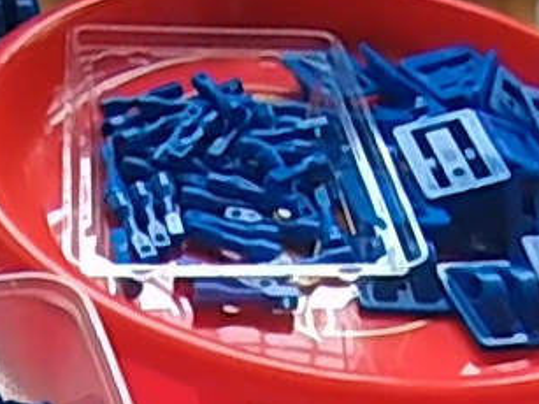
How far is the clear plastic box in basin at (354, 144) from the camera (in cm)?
41.9
